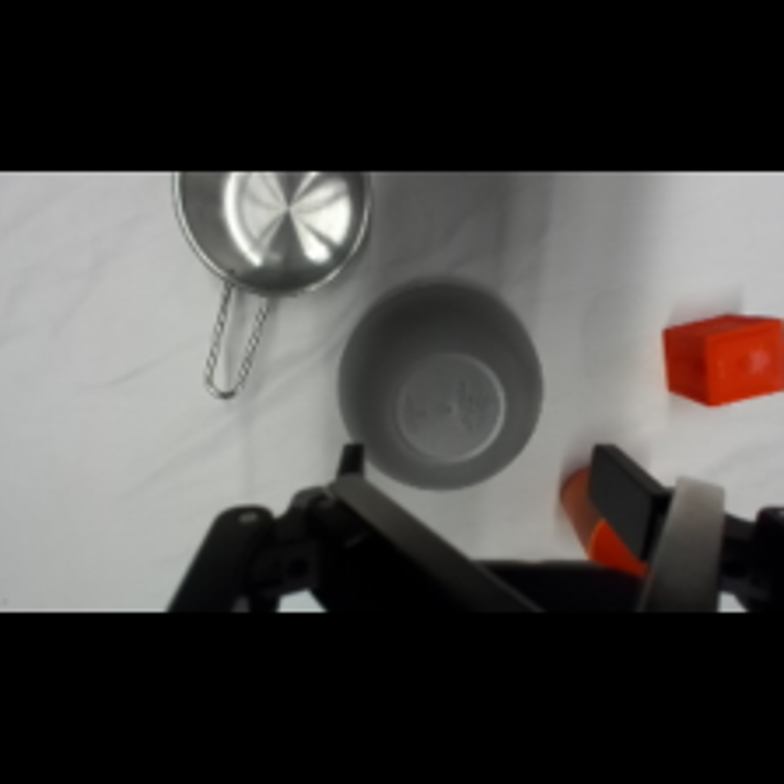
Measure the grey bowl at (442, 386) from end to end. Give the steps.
Actual span: about 16.6 cm
Endpoints: (441, 285), (441, 488)
Span in pixels = 488 - 285 = 203 px
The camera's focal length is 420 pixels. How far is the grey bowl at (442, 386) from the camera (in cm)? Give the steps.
Depth = focal length * actual span / span in pixels = 420 * 16.6 / 203 = 34.3 cm
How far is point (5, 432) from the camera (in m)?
0.376
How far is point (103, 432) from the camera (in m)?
0.378
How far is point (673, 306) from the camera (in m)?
0.365
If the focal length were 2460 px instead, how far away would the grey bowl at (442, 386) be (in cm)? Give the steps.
Depth = focal length * actual span / span in pixels = 2460 * 16.6 / 203 = 201.2 cm
